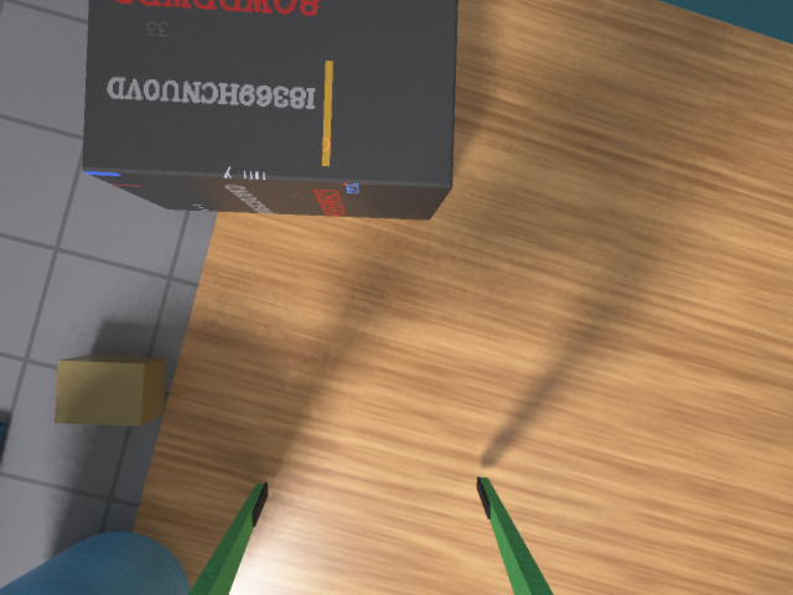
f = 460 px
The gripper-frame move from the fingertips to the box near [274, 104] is 2.3 cm to the left, 11.6 cm up and 2.3 cm back.
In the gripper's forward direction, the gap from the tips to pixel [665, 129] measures 2.9 cm.
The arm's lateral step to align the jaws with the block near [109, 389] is 8.0 cm to the left.
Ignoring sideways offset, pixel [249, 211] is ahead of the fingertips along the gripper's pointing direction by 1.7 cm.
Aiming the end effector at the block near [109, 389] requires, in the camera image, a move up.
